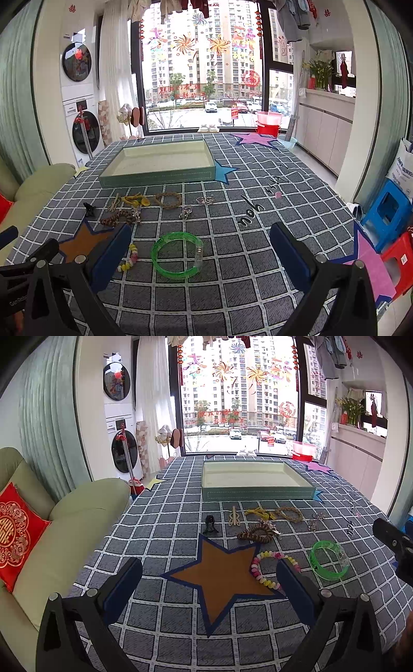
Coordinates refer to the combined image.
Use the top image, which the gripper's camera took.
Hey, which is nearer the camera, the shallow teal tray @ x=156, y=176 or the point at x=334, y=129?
shallow teal tray @ x=156, y=176

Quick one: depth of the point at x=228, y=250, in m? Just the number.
0.211

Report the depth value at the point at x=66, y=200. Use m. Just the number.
0.301

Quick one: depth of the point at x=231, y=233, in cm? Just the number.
24.0

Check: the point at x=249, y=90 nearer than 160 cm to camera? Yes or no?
No.

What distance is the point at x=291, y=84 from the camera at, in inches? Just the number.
77.1

